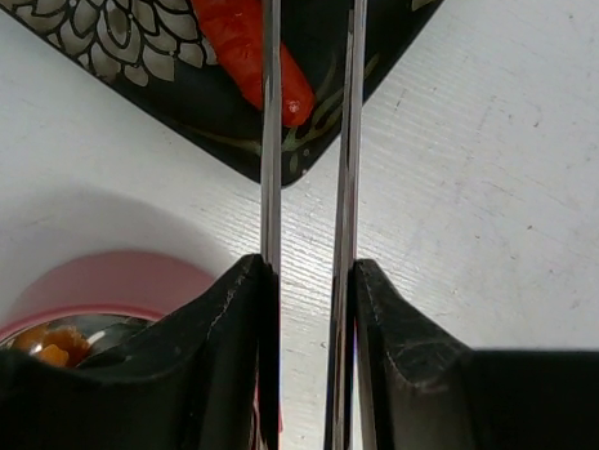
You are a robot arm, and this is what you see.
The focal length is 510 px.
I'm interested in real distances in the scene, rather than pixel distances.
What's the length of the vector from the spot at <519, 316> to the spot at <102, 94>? The distance from the spot at <519, 316> to the spot at <102, 94> is 27.9 centimeters.
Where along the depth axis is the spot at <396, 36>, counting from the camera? Measured from the camera, the spot at <396, 36> is 23.7 centimeters away.
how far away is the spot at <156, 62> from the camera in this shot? From the look of it, the spot at <156, 62> is 23.7 centimeters from the camera.
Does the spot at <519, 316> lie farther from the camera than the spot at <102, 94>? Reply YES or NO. YES
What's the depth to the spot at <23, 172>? Along the camera's viewing axis, the spot at <23, 172> is 25.8 centimeters out.
